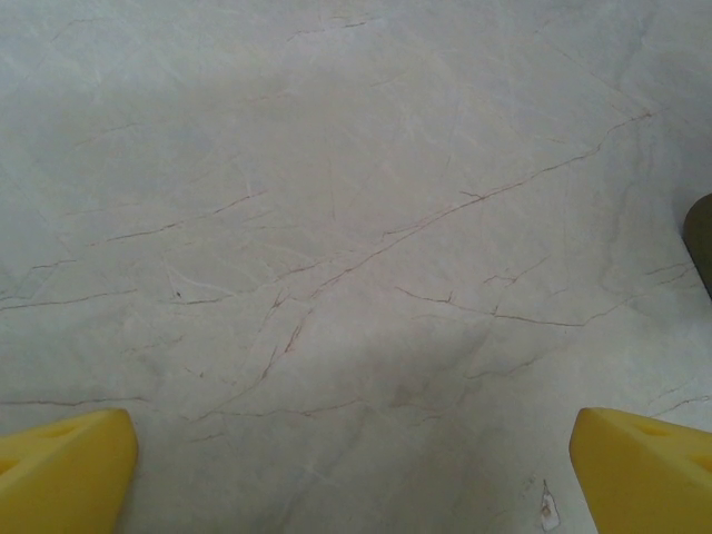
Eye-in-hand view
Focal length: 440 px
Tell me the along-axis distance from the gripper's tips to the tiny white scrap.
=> 5 mm
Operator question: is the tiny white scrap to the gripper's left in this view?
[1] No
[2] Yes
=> 1
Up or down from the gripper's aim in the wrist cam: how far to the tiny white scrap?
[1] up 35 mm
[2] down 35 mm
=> 2
